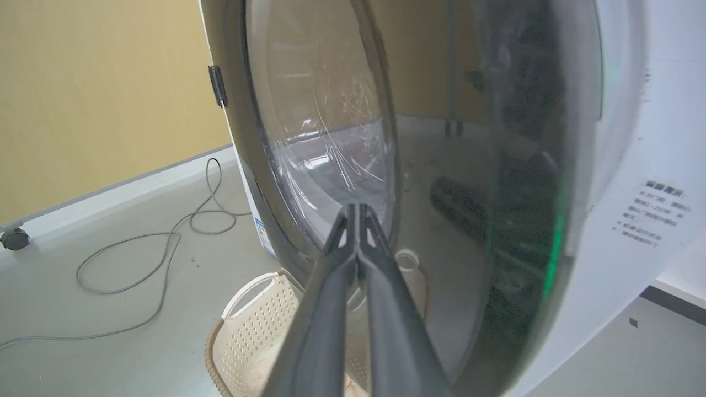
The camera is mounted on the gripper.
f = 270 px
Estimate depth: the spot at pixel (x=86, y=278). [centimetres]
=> 67.2 cm
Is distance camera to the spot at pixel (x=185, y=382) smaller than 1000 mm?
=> yep
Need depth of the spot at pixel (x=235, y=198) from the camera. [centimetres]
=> 94.1 cm
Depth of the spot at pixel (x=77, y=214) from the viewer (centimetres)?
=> 83.2 cm
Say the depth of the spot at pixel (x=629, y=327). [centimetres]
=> 57.3 cm
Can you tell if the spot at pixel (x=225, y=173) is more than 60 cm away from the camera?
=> yep
